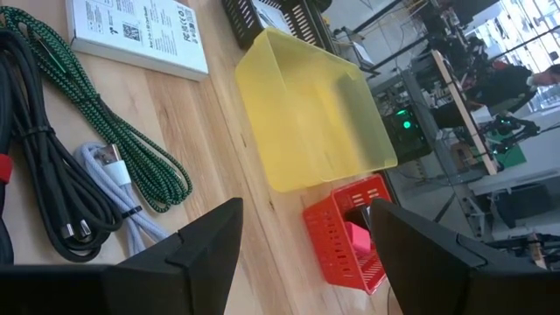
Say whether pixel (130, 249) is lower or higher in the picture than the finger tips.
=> lower
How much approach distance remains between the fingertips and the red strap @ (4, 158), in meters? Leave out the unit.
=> 0.041
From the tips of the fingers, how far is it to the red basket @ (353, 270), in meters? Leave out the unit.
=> 0.222
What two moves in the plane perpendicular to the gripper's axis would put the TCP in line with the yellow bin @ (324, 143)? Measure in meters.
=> 0.056 to the right, 0.079 down
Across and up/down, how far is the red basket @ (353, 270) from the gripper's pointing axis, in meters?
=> 0.064 to the right, 0.159 down
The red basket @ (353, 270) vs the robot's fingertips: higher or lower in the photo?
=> lower
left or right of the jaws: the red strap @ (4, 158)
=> left
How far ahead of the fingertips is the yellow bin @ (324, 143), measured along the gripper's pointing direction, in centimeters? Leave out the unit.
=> 33.4
